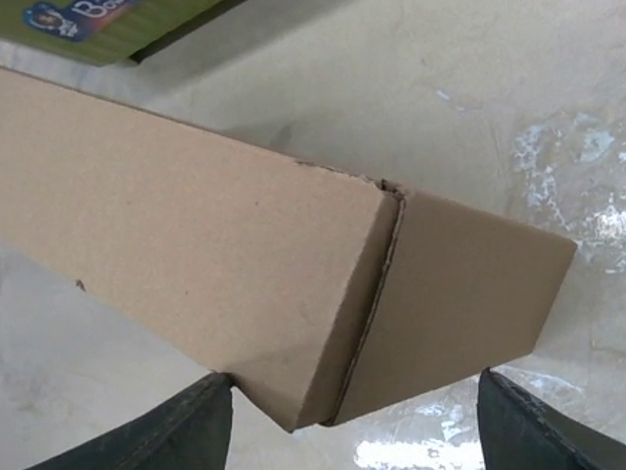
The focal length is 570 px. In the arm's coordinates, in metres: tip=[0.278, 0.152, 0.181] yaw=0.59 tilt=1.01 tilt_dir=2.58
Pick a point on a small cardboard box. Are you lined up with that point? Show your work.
Small cardboard box: at (348, 295)
Going straight down, the gripper lands at: (352, 383)
Offset right in the picture ≈ 0.012 m
Offset up in the picture ≈ 0.022 m
Picture right, in the arm's axes = (cos(yaw), sin(yaw)) = (cos(0.59), sin(0.59)) = (0.831, 0.556)
Picture up, in the arm's axes = (-sin(yaw), cos(yaw)) = (-0.556, 0.831)
Move = offset right × picture right + offset up × picture up = 0.012 × (0.831, 0.556) + 0.022 × (-0.556, 0.831) = (-0.002, 0.025) m
Target = tip + move = (0.278, 0.152) + (-0.002, 0.025) = (0.276, 0.177) m
Distance to move = √((-0.002)² + 0.025²) = 0.025 m
Lined up (within 0.02 m)? 0.025 ≥ 0.02, so no
